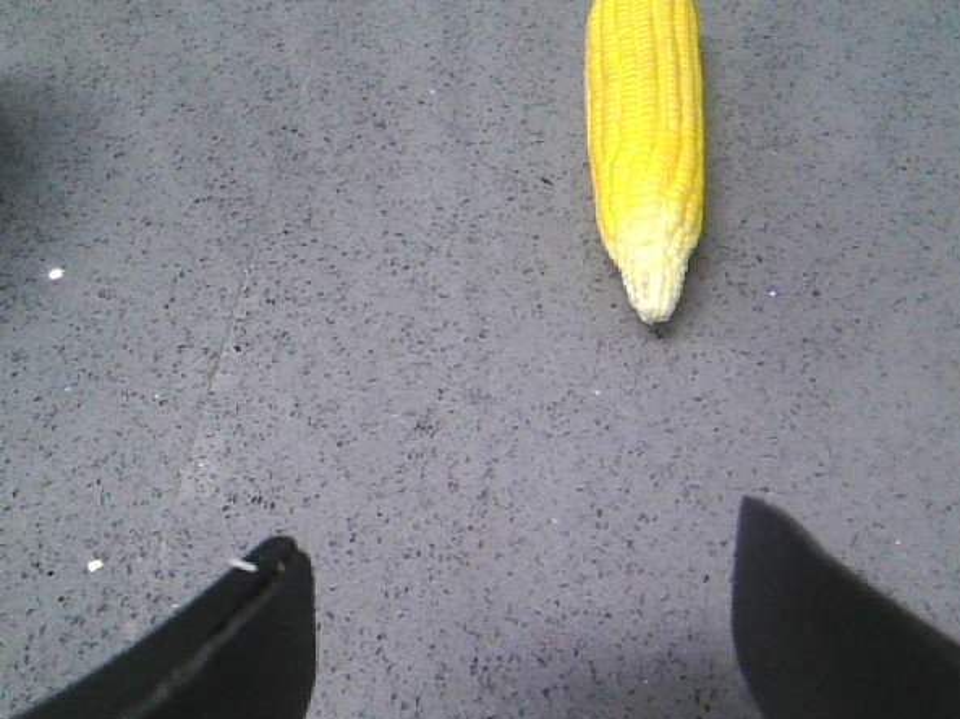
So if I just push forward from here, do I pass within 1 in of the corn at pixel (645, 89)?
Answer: No.
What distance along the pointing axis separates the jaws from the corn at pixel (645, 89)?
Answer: 9.8 in.
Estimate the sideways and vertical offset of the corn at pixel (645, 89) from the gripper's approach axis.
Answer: Right by 1.9 in, up by 2.5 in.
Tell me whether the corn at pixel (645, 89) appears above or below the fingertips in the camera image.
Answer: Above.
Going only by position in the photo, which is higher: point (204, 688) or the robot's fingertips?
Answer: The robot's fingertips.
